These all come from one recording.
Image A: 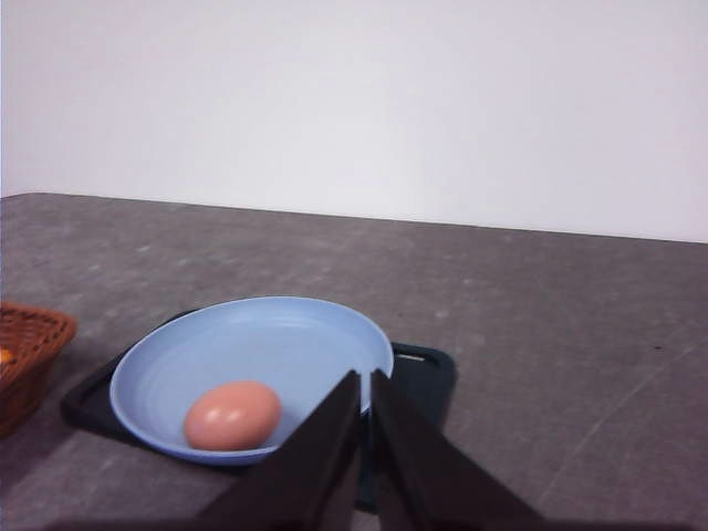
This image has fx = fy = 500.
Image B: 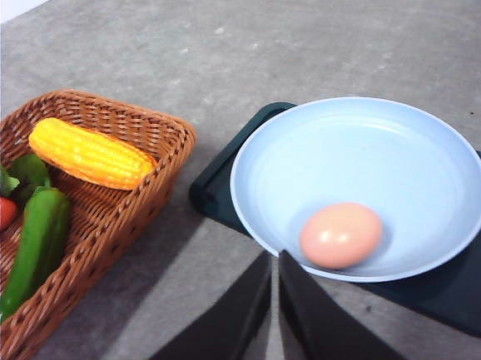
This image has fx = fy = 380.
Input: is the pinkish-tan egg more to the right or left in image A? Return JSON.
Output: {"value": "left"}
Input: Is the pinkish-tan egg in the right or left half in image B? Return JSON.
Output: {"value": "right"}
